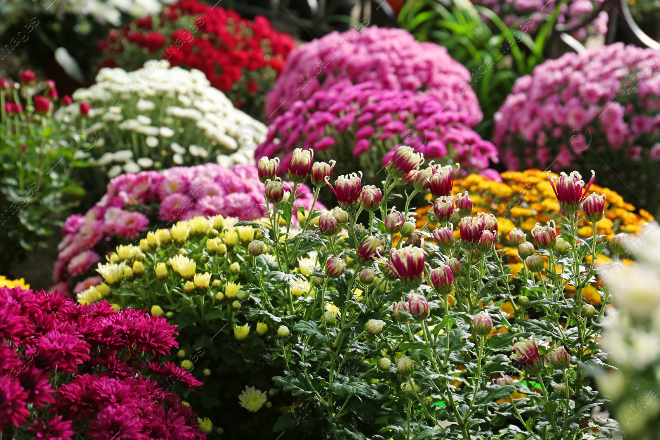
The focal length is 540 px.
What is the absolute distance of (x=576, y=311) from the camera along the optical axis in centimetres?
154

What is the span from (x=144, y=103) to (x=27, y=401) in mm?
3238

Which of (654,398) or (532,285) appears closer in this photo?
(654,398)

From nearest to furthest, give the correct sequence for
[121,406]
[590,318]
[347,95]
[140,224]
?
[121,406]
[590,318]
[140,224]
[347,95]

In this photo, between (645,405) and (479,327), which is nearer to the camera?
(645,405)

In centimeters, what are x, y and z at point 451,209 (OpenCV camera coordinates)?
(32, -3, 143)

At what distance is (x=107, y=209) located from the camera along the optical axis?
9.30 feet

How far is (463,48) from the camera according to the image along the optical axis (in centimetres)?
620

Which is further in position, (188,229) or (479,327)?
(188,229)

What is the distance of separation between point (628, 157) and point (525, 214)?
1.72 m

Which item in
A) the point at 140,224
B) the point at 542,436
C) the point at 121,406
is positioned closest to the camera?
the point at 121,406

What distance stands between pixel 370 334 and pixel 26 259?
9.59 ft

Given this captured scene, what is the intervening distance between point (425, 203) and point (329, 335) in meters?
2.24

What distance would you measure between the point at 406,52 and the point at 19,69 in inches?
168

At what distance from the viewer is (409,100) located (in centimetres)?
377

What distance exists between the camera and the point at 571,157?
4.09 metres

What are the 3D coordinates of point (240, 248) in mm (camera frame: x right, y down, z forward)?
(-330, 105, 1985)

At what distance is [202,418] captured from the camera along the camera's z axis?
1.90 metres

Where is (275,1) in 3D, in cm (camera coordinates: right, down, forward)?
(-90, -361, 893)

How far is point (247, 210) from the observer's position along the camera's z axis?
2666 millimetres

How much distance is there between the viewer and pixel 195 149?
155 inches

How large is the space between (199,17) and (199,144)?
112 inches

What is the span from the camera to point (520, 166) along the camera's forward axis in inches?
177
